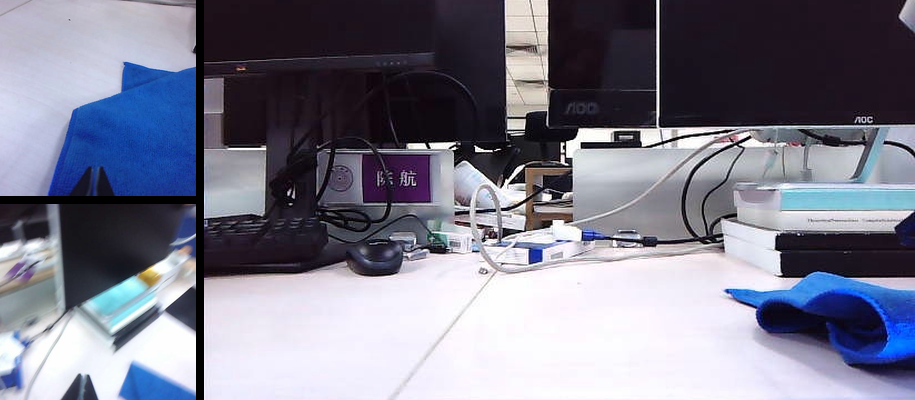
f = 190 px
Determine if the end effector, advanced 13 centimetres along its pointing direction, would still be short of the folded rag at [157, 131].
No

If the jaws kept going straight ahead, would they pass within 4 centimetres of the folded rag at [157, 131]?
No

